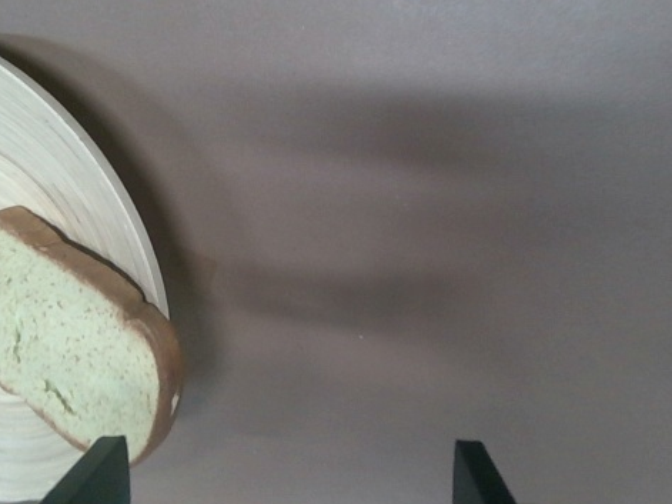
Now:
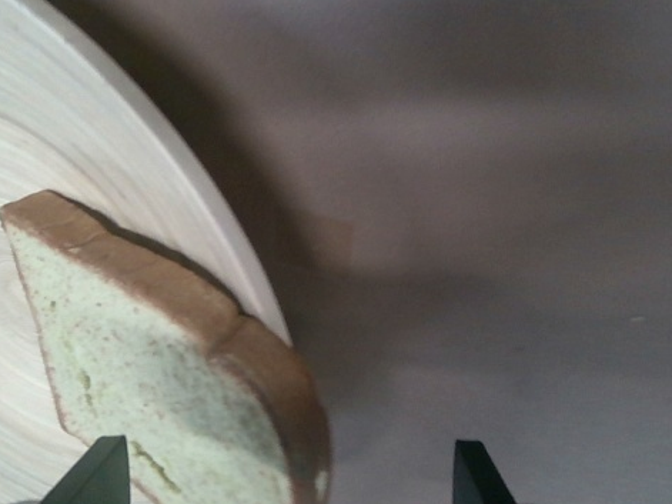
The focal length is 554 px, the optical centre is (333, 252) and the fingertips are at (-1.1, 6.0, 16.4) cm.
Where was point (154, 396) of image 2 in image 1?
[77, 345]
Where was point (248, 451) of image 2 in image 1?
[135, 378]
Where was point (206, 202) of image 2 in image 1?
[138, 237]
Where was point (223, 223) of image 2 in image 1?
[145, 250]
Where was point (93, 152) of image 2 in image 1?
[67, 192]
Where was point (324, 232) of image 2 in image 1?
[199, 264]
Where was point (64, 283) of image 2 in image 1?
[27, 268]
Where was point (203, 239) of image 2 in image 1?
[130, 255]
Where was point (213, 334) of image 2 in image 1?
[129, 308]
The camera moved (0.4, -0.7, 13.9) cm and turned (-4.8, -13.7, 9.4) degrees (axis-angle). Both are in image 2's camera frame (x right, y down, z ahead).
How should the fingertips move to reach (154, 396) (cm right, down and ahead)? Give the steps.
In image 1: (77, 345)
Lens distortion: small
With the camera's turn undone = (77, 345) rotated by (4.8, 13.7, -9.4) degrees = (239, 320)
Disparity in x = 239 - 154 = 85 px
Pixels from centre = 239 - 333 = -94 px
Depth = (focal length × move right - pixels from centre × move ahead) / disparity = (554 × 0.4 - (-94) × 13.9) / 85 = (221.6 - (-1306.6)) / 85 = 1528.2 / 85 = 18.0 cm
Right of the camera = (x - centre x) × depth / focal length = (154 - 333) × 18.0 / 554 = -5.8 cm
Down from the camera = (y - centre y) × depth / focal length = (396 - 252) × 18.0 / 554 = 4.7 cm
Offset = (right, down, depth) - fingertips = (-5.8, 4.7, 18.0) - (-1.1, 6.0, 16.4) = (-4.7, -1.3, 1.6) cm
Between the fingers? no
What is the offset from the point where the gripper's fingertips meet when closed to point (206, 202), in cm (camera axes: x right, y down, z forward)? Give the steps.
In image 1: (138, 237)
Lens distortion: small
With the camera's turn undone = (138, 237) rotated by (4.8, 13.7, -9.4) degrees = (273, 212)
Disparity in x = 273 - 206 = 67 px
Pixels from centre = 273 - 333 = -60 px
Depth = (focal length × move right - pixels from centre × move ahead) / disparity = (554 × 0.4 - (-60) × 13.9) / 67 = (221.6 - (-834)) / 67 = 1055.6 / 67 = 15.8 cm
Right of the camera = (x - centre x) × depth / focal length = (206 - 333) × 15.8 / 554 = -3.6 cm
Down from the camera = (y - centre y) × depth / focal length = (202 - 252) × 15.8 / 554 = -1.4 cm
Offset = (right, down, depth) - fingertips = (-3.6, -1.4, 15.8) - (-1.1, 6.0, 16.4) = (-2.5, -7.4, -0.6) cm
Between the fingers? no
